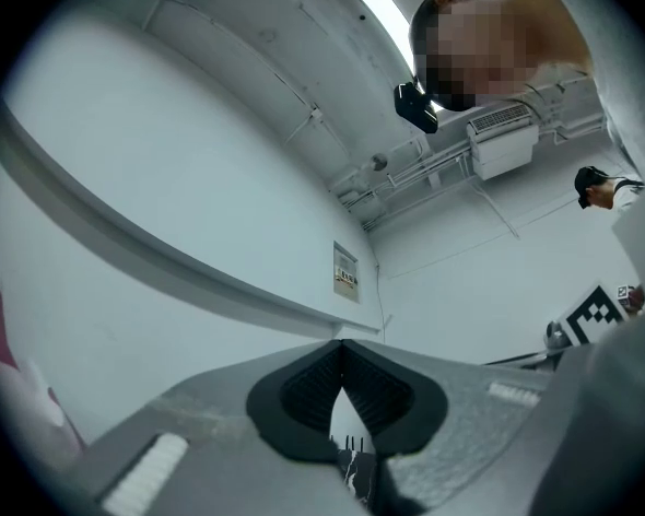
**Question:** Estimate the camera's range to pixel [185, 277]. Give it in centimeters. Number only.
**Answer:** 66.4

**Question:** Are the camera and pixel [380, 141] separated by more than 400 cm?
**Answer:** no

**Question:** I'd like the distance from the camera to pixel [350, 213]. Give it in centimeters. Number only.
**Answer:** 219.9

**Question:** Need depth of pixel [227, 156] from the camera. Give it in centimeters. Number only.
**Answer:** 88.7

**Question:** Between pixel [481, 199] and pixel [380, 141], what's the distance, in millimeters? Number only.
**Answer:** 1442

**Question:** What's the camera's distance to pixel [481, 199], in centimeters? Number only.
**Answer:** 142.7

